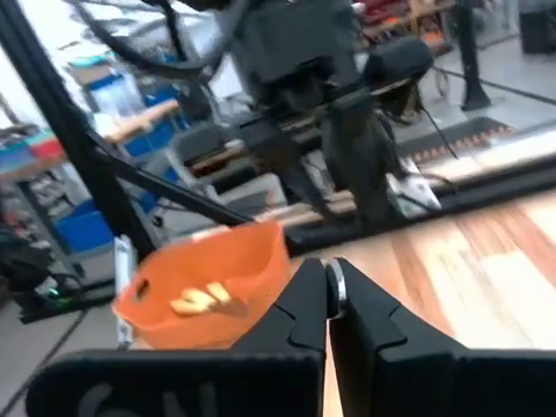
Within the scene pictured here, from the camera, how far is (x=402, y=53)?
24.7 centimetres

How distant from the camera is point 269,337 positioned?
6.2 cm

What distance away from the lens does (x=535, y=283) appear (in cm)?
35.5

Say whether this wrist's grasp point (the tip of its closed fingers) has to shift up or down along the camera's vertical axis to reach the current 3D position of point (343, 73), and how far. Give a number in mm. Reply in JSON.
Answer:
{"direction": "up", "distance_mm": 105}

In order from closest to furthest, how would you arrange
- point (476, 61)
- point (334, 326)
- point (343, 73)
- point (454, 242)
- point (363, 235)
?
1. point (334, 326)
2. point (343, 73)
3. point (454, 242)
4. point (363, 235)
5. point (476, 61)

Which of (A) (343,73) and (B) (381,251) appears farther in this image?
(B) (381,251)

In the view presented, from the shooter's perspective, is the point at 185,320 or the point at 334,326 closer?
the point at 334,326

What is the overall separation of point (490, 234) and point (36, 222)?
2349 mm

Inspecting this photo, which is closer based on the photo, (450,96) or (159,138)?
(159,138)

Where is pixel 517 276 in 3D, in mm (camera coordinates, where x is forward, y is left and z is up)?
(371, -245, -69)

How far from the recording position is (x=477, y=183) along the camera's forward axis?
525mm

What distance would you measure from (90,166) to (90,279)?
0.276 metres

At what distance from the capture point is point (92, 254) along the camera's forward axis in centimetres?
208.7

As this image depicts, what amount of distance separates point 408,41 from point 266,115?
109 millimetres

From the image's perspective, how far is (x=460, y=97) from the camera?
361.9cm

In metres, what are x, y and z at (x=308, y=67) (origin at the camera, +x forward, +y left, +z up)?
(0.226, -0.019, 0.085)

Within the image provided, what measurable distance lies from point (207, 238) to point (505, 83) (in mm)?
4034

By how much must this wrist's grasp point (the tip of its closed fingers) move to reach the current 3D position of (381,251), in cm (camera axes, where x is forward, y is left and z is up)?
(38.5, -12.4, -3.9)

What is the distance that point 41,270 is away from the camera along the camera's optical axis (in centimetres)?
64.2

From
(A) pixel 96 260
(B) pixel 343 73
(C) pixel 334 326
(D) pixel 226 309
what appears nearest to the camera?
(C) pixel 334 326

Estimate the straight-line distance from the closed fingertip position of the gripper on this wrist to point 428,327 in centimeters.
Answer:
4.5

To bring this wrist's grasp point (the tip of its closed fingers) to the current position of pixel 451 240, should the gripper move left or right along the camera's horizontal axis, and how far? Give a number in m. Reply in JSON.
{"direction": "right", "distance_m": 0.204}

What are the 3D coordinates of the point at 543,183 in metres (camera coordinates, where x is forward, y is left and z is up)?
(0.474, -0.348, 0.033)

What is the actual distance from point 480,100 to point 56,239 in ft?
11.344

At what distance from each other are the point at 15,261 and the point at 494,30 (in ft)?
18.755

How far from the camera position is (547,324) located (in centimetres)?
31.1

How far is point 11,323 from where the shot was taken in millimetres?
2435
